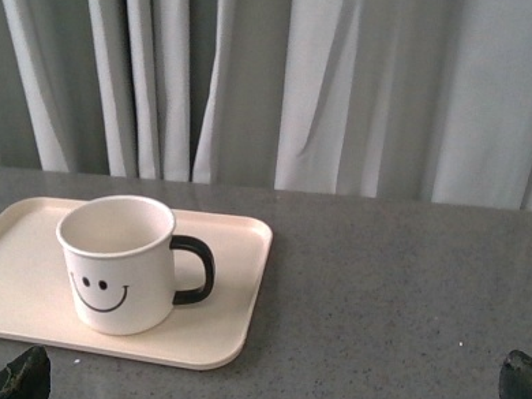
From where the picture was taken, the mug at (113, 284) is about 41 cm away.
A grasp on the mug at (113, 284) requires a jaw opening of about 11 cm.
